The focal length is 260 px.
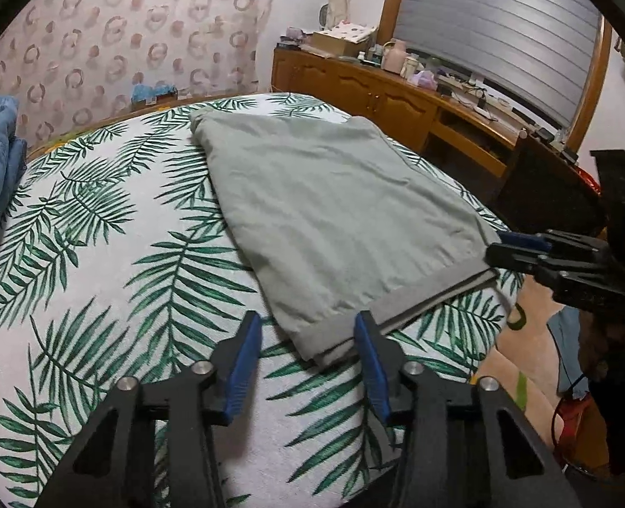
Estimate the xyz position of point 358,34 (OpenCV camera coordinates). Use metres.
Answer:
(0.342, -1.604, 1.414)

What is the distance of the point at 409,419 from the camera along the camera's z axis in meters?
0.06

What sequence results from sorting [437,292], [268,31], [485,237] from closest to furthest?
1. [437,292]
2. [485,237]
3. [268,31]

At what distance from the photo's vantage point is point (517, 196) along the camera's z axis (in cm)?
76.2

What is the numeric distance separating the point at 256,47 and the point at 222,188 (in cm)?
221.0

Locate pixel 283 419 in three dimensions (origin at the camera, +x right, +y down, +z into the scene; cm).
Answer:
(-1.3, 7.7, 10.6)

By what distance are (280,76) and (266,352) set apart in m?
2.33

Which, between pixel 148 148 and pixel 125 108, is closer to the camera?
pixel 148 148

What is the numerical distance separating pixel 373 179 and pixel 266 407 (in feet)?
0.68

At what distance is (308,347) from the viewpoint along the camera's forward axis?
123mm

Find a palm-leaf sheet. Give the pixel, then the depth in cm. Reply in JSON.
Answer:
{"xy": [101, 267], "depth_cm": 14.0}

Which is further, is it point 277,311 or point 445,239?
point 445,239

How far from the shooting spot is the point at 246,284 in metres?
0.15

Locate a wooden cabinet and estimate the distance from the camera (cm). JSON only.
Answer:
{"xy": [391, 96], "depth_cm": 127.2}

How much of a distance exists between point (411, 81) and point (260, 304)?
169.2 cm

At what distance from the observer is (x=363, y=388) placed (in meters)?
0.12

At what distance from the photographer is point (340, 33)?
4.733 feet

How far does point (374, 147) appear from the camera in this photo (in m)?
0.30

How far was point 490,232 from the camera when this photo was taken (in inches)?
7.96
